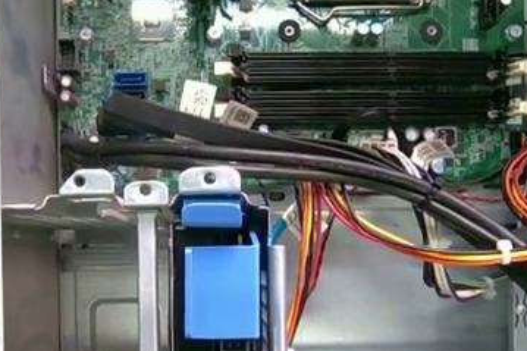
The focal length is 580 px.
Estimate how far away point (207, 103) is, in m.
0.236
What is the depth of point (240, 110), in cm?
24.4
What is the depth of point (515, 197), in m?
0.268
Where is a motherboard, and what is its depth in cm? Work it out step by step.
Pixel: (311, 18)
Endpoints: (59, 42), (524, 42)
Apparent size = 524 - 59 = 465 px
Actual size ~ 24.3 cm
Distance = focal length * actual size / apparent size = 580 * 24.3 / 465 = 30.3 cm
